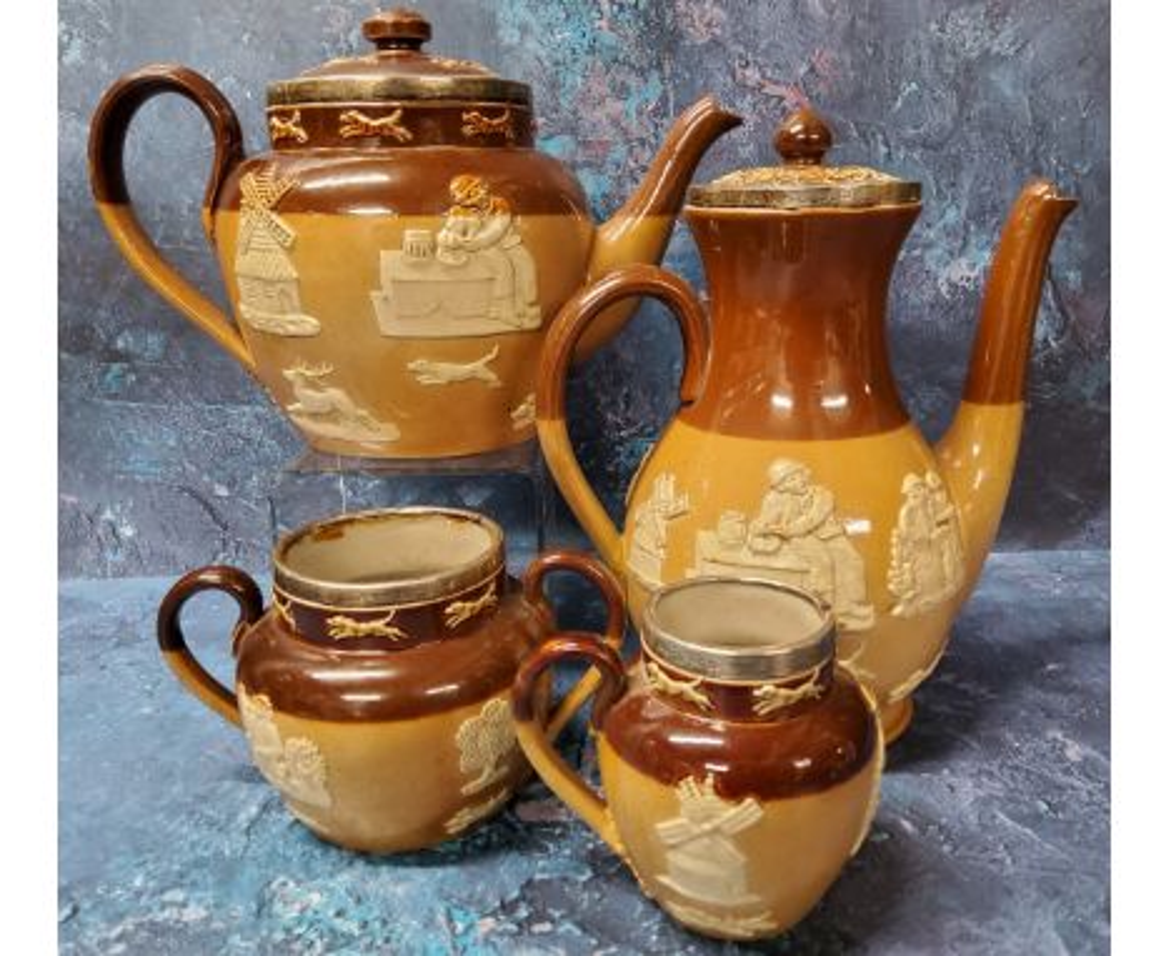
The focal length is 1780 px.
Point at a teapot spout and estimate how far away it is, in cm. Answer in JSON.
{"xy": [1002, 371], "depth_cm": 59.1}
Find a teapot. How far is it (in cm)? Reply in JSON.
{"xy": [814, 409], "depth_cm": 56.0}
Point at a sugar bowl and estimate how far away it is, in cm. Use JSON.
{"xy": [384, 669], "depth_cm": 54.1}
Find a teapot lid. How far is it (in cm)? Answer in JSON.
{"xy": [804, 176], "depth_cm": 55.1}
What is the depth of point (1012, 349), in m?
0.587
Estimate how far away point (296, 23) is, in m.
0.717
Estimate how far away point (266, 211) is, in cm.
59.8
